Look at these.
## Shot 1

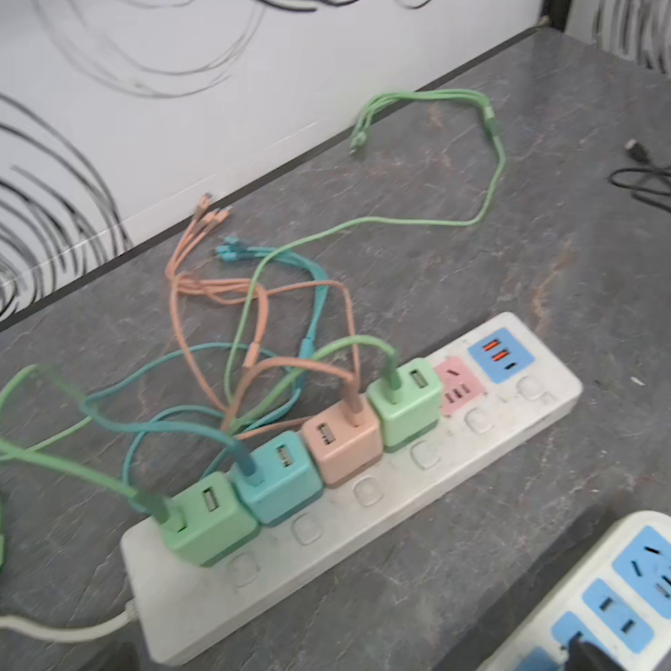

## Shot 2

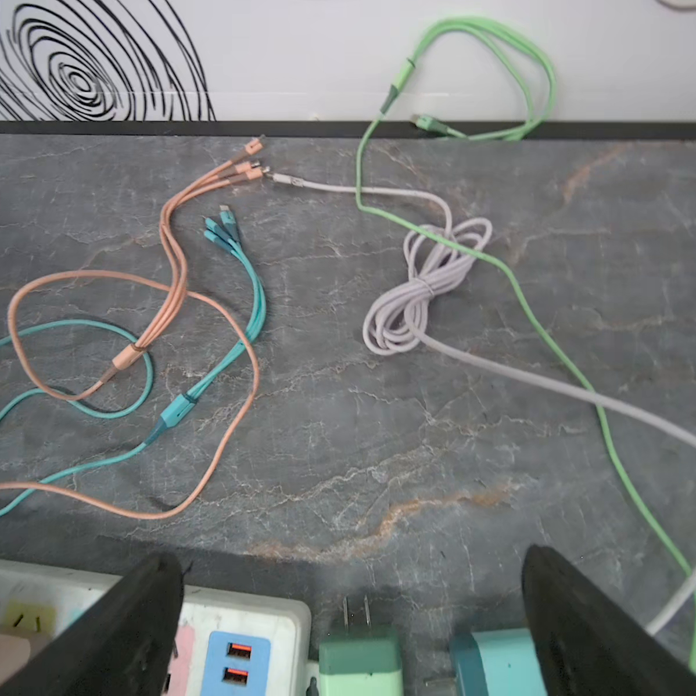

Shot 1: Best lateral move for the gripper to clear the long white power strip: left.
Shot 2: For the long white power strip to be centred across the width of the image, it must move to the right.
